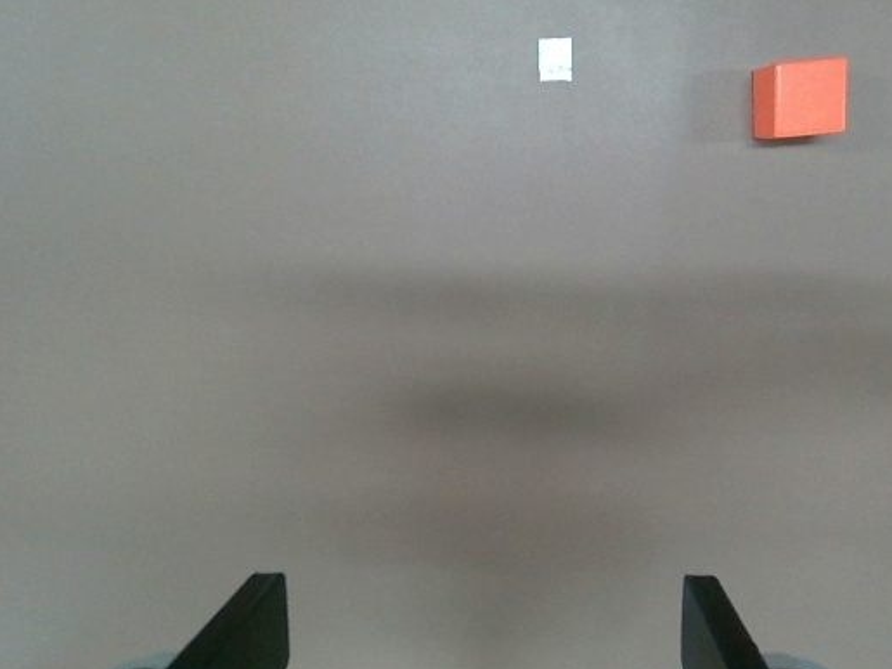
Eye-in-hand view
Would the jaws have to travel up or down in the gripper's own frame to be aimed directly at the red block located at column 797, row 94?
up
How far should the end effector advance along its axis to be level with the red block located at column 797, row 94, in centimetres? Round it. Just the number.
31
